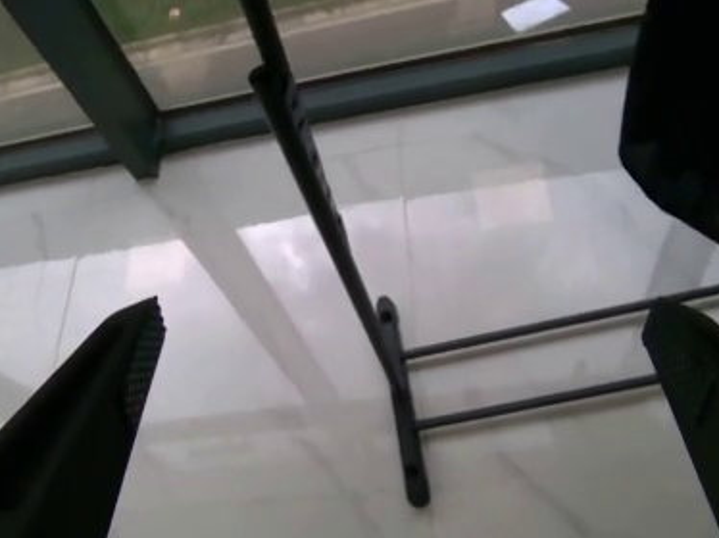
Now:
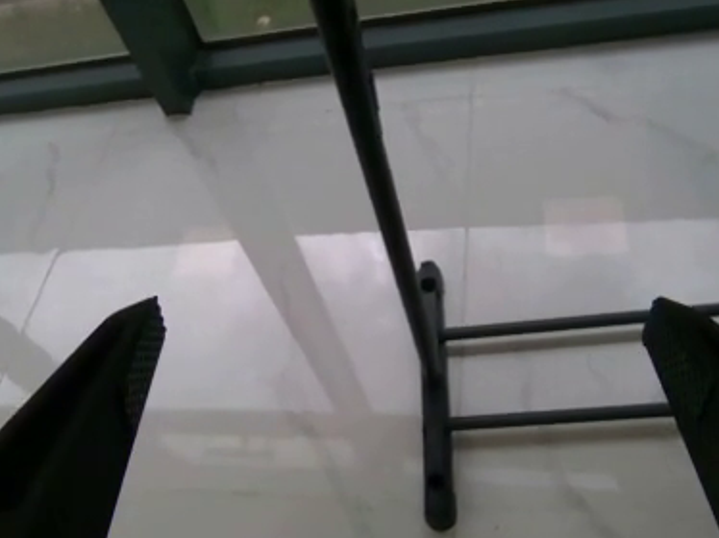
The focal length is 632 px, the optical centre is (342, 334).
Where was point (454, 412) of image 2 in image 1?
[419, 415]
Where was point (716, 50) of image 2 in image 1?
[590, 89]
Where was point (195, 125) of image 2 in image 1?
[163, 187]
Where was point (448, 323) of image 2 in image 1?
[406, 345]
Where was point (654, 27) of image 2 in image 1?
[541, 73]
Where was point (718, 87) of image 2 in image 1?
[594, 122]
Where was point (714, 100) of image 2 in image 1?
[592, 135]
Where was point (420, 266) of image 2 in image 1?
[376, 299]
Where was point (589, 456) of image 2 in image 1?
[522, 437]
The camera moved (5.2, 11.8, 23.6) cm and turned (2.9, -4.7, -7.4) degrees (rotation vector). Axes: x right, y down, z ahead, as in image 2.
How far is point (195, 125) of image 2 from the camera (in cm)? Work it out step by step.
Same point in image 1: (163, 187)
Lens distortion: small
Corrected for the turn = (163, 187) rotated by (-2.9, 4.7, 7.4) degrees = (237, 205)
Shift in y = 205 - 125 = 80 px
Pixels from centre = 205 - 334 = -129 px
Depth = (focal length · move down - pixels from centre · move ahead) / shift = (632 · 11.8 - (-129) · 23.6) / 80 = (7457.6 - (-3044.4)) / 80 = 10502 / 80 = 131.3 cm
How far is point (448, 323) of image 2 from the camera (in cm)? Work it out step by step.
Same point in image 1: (406, 345)
Lens distortion: small
Corrected for the turn = (406, 345) rotated by (-2.9, 4.7, 7.4) degrees = (455, 389)
Shift in y = 389 - 323 = 66 px
Pixels from centre = 389 - 334 = 55 px
Depth = (focal length · move down - pixels from centre · move ahead) / shift = (632 · 11.8 - 55 · 23.6) / 66 = (7457.6 - 1298) / 66 = 6159.6 / 66 = 93.3 cm
